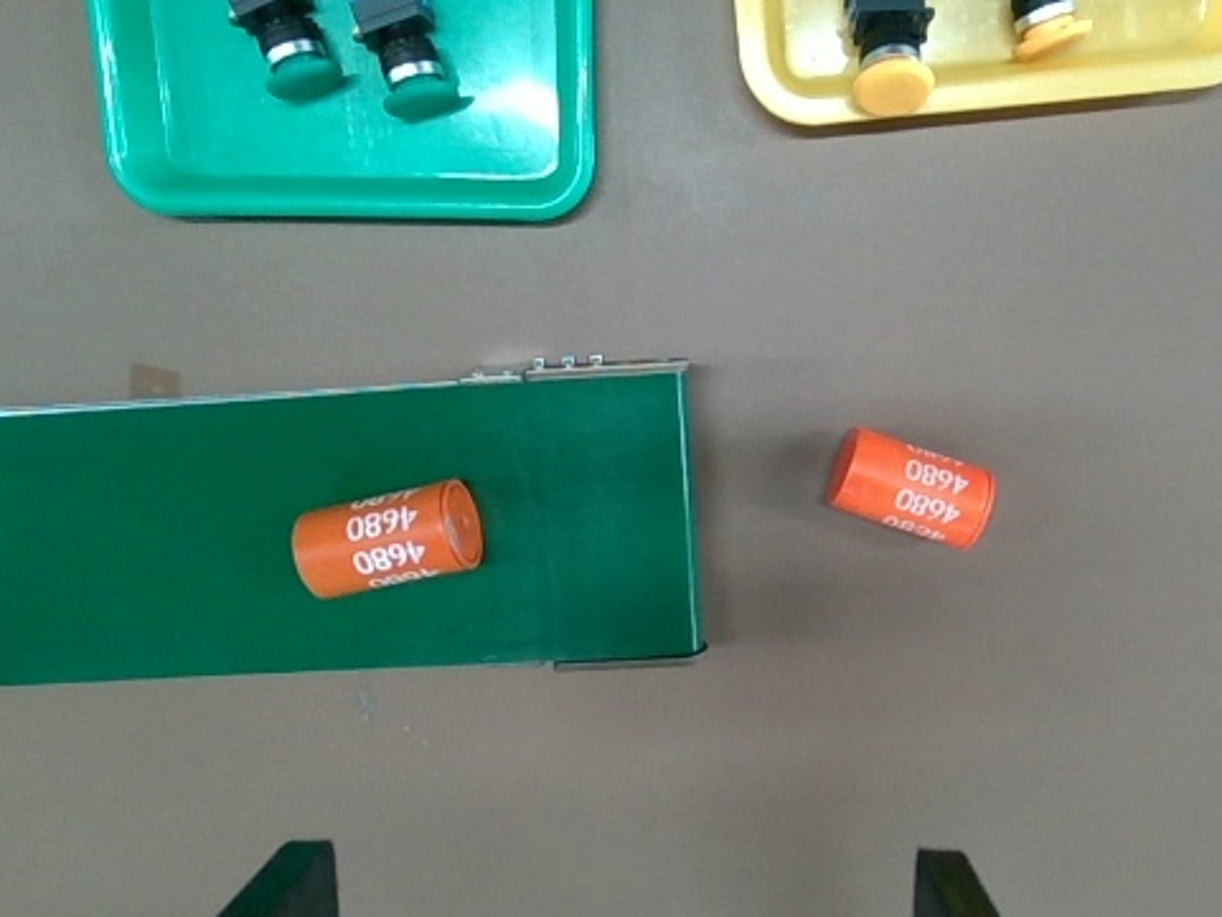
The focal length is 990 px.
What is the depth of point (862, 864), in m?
0.633
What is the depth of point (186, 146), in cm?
52.5
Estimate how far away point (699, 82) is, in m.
0.514
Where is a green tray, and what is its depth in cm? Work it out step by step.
Location: (199, 140)
Opposite edges: (95, 60), (590, 60)
Size in pixels = 590 - 95 = 495 px
Physical size ≈ 25.3 cm
Depth = focal length · physical size / size in pixels = 990 · 25.3 / 495 = 50.6 cm
